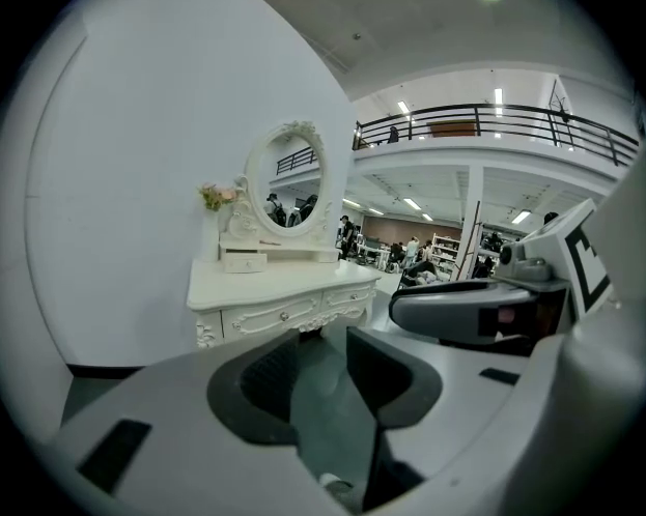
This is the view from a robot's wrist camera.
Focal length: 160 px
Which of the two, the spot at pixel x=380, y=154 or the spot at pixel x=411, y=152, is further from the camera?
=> the spot at pixel x=380, y=154
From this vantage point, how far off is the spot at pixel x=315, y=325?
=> around 69.1cm
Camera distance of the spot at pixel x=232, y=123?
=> around 54.1cm
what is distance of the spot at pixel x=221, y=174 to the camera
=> around 59.9cm
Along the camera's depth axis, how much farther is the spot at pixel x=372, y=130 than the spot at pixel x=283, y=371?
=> around 285.9cm
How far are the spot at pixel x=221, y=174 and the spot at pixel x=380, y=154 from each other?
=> around 330.3cm
